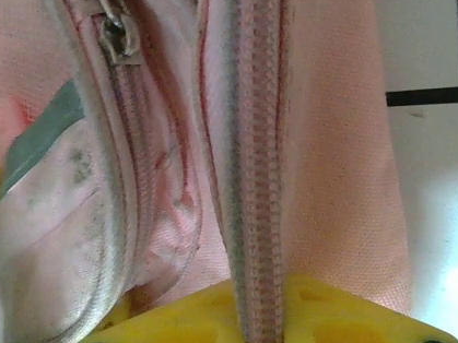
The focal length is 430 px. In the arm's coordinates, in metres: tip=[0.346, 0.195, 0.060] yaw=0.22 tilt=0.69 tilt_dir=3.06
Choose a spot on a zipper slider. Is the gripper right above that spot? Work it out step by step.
Zipper slider: pixel (118, 35)
Spot straight below the gripper: (322, 249)
Gap right in the image ~ -0.049 m
Gap up in the image ~ 0.055 m
Image right, in the arm's axes = (cos(yaw), sin(yaw)) = (cos(0.22), sin(0.22)) = (0.976, 0.218)
Image up, in the arm's axes = (-sin(yaw), cos(yaw)) = (-0.218, 0.976)
Move = gap right * image right + gap up * image up = -0.049 * (0.976, 0.218) + 0.055 * (-0.218, 0.976) = (-0.060, 0.043) m
Goal = tip + move = (0.346, 0.195) + (-0.060, 0.043) = (0.286, 0.238) m
Distance to move = sqrt((-0.060)**2 + 0.043**2) = 0.074 m
Lined up (within 0.02 m)? 0.074 >= 0.02, so no
